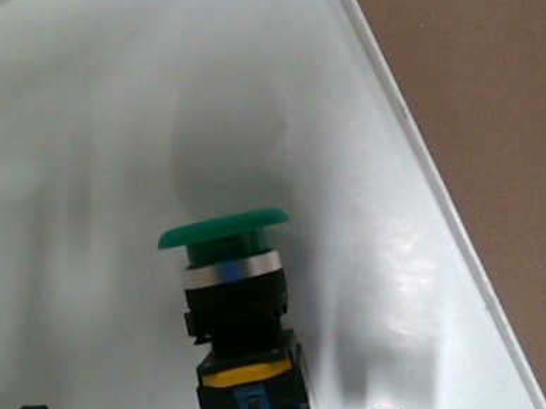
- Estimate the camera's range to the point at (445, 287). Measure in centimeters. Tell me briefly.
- The point at (445, 287) lies at roughly 17.6 cm from the camera.
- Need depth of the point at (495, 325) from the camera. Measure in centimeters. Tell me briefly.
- In this image, the depth of the point at (495, 325) is roughly 17.5 cm.
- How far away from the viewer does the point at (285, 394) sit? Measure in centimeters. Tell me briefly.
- The distance from the camera to the point at (285, 394) is 14.4 cm.
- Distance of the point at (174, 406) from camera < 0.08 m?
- No.
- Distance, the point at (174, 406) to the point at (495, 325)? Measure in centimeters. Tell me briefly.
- Taking depth into account, the point at (174, 406) and the point at (495, 325) are 10.8 cm apart.
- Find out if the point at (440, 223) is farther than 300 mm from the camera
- No.
